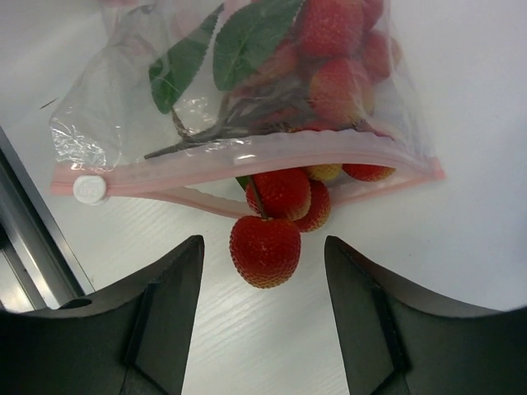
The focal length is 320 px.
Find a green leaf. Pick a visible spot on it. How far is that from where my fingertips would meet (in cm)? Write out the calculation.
Where the fingertips would meet: at (262, 243), depth: about 14.9 cm
Green leaf: at (251, 34), depth: about 16.9 cm
Ahead = object depth - fingertip depth = 16.9 - 14.9 = 2.0 cm
Right of the fingertips: about -0.6 cm
Down from the fingertips: about -10.7 cm
Straight-line distance = sqrt(ahead^2 + right^2 + down^2) = sqrt(2.0^2 + (-0.6)^2 + (-10.7)^2) = 10.9 cm
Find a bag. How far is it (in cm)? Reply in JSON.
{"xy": [202, 92], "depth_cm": 17.0}
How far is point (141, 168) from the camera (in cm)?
16.2
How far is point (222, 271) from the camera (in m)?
0.239
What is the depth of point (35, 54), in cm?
25.3
